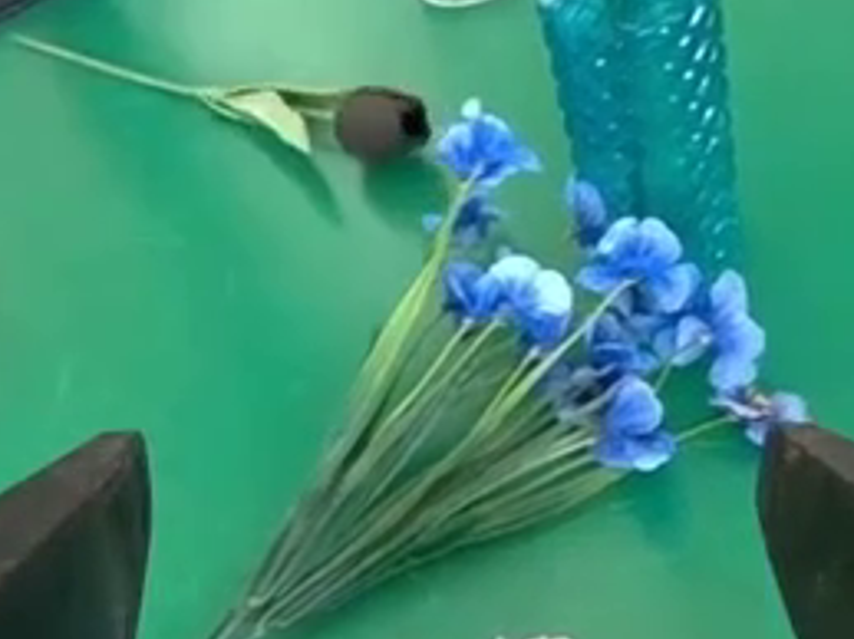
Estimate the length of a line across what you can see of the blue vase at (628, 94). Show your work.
True size ~ 5.3 cm
Opposite edges: (557, 101), (728, 85)
Size in pixels = sqrt((728 - 557)**2 + (101 - 85)**2) = 172 px
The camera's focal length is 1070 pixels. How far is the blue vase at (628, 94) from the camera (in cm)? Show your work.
Depth = focal length * true size / size in pixels = 1070 * 5.3 / 172 = 33.0 cm
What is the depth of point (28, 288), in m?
0.518
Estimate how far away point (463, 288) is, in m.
0.367
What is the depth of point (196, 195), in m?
0.520
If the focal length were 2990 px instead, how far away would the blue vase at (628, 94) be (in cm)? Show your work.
Depth = focal length * true size / size in pixels = 2990 * 5.3 / 172 = 92.1 cm
